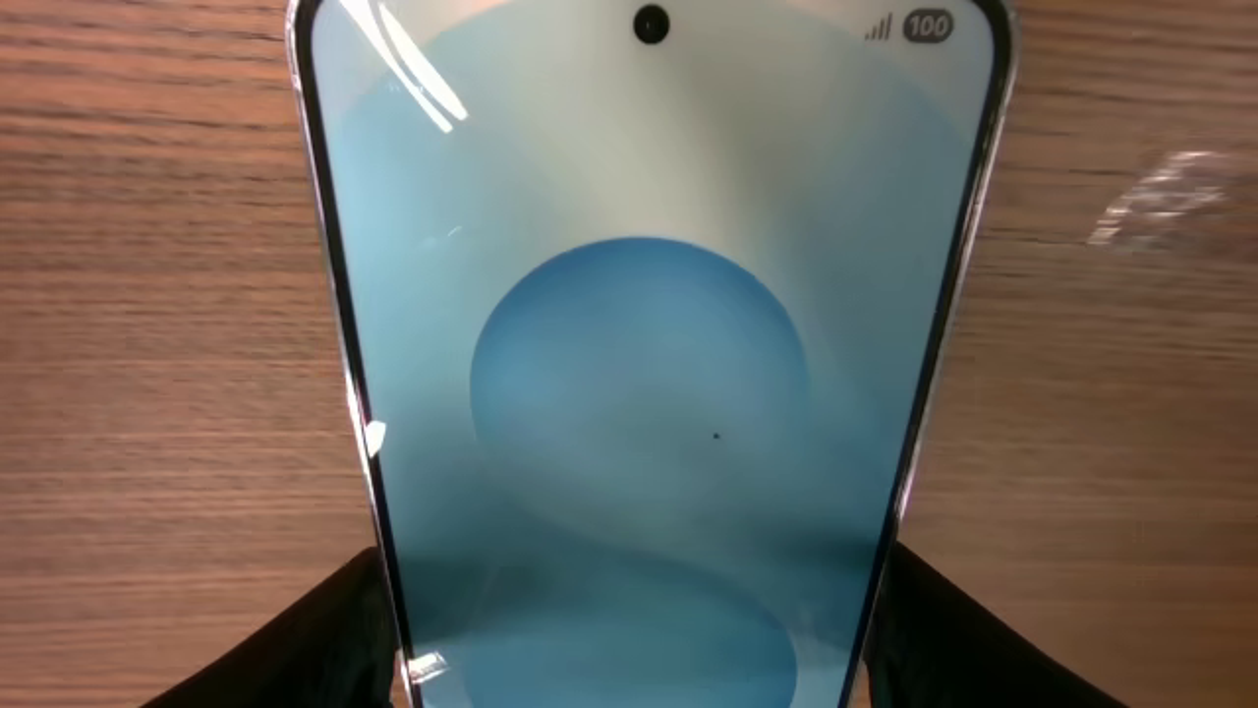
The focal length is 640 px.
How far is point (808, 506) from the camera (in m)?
0.086
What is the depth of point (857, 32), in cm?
6.5
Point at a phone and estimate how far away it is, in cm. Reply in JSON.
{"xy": [649, 189], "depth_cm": 7.1}
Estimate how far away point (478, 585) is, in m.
0.089
